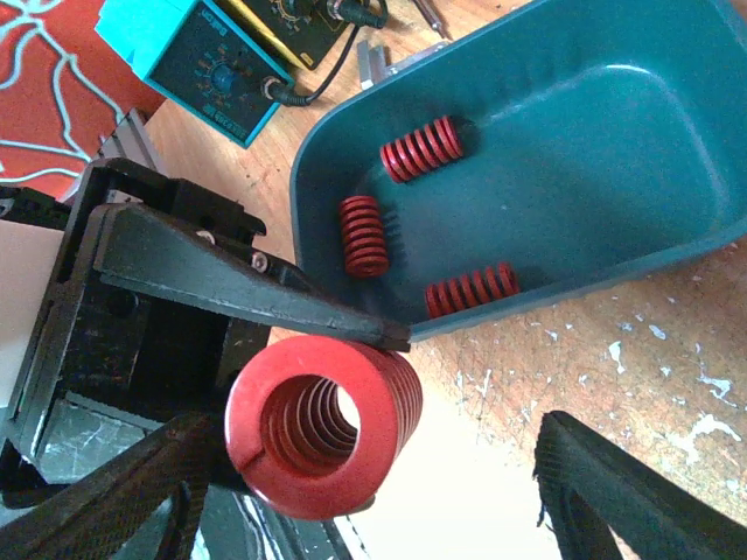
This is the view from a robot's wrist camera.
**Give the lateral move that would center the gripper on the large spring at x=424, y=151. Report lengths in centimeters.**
right: 3.1

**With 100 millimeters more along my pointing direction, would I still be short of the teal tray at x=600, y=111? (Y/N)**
Y

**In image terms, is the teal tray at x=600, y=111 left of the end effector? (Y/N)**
N

